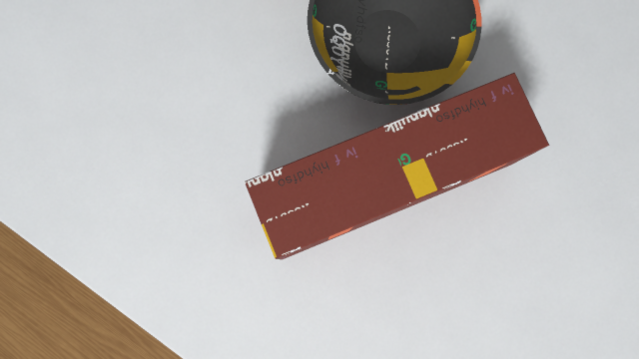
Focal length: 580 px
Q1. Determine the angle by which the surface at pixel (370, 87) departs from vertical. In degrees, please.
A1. 43°.

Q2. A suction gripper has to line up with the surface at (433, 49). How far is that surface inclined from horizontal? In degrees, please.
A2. 40°.

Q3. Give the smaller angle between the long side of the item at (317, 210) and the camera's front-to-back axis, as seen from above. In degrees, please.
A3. 66°.

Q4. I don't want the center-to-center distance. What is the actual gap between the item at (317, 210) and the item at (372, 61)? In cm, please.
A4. 1.1 centimeters.

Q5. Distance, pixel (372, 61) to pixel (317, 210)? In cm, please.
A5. 14.3 centimeters.

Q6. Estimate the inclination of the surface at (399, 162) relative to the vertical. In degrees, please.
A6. 90°.

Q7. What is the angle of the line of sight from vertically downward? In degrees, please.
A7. 8°.

